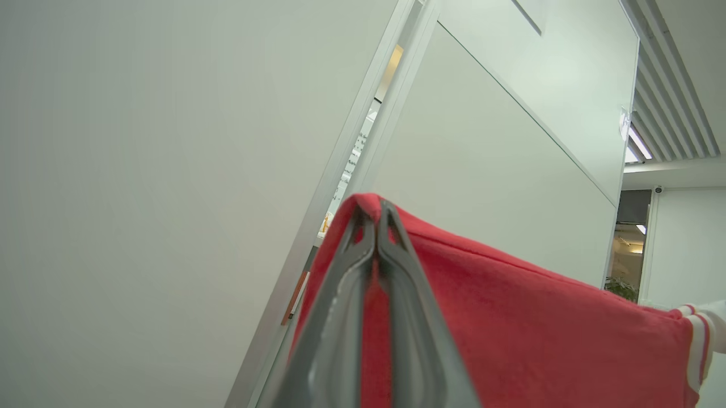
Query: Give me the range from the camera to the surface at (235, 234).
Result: Estimated at 14.5 inches.
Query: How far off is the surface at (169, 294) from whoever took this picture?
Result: 13.1 inches or so.
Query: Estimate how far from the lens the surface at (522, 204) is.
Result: Estimated at 26.4 inches.
